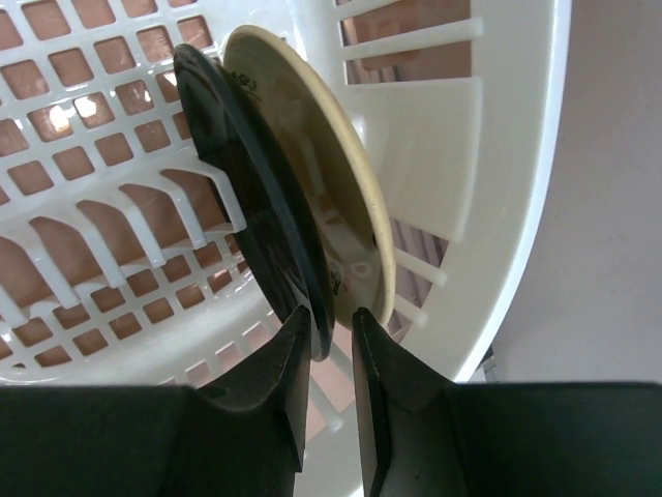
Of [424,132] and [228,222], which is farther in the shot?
[228,222]

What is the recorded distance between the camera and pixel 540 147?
0.15 m

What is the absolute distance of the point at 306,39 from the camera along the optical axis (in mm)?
247

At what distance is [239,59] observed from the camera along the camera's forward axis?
174 millimetres

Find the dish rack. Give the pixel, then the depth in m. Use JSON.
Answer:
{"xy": [517, 207], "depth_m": 0.165}

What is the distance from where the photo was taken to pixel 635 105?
0.19 metres

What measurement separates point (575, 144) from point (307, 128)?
166 millimetres

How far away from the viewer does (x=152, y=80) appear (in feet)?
0.74

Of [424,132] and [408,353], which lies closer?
[408,353]

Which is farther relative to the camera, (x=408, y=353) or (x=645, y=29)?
(x=645, y=29)

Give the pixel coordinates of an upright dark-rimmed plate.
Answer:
(248, 197)

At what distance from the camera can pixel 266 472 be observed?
61 millimetres

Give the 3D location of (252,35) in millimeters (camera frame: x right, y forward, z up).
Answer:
(-29, 153, 78)

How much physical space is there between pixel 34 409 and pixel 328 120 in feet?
0.39

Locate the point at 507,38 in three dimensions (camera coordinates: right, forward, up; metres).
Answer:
(0.066, 0.152, 0.076)

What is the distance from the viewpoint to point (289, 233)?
0.13 meters

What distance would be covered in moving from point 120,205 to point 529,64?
199 mm

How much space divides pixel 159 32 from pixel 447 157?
6.59 inches

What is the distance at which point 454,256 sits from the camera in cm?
19.0
